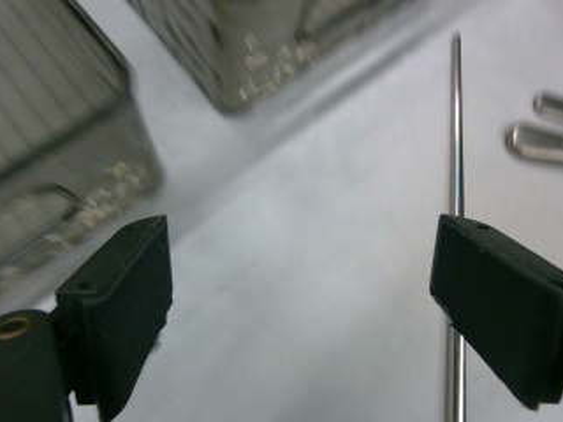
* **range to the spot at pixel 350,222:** 0.179 metres
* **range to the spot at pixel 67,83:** 0.172 metres
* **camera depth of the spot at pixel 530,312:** 0.070 metres
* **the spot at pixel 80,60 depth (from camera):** 0.175 metres
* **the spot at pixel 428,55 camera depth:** 0.208 metres
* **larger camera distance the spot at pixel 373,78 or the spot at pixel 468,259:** the spot at pixel 373,78
